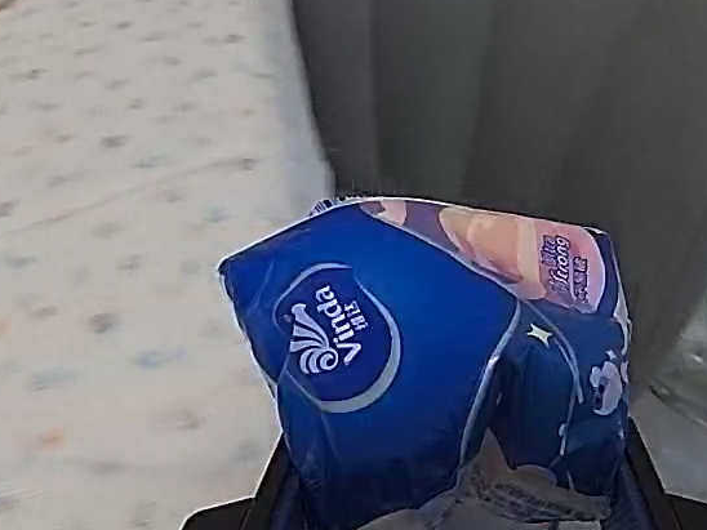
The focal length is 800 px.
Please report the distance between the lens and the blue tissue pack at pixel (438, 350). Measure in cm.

About 10.2 cm.

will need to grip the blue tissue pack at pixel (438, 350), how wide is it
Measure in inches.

About 2.1 in.

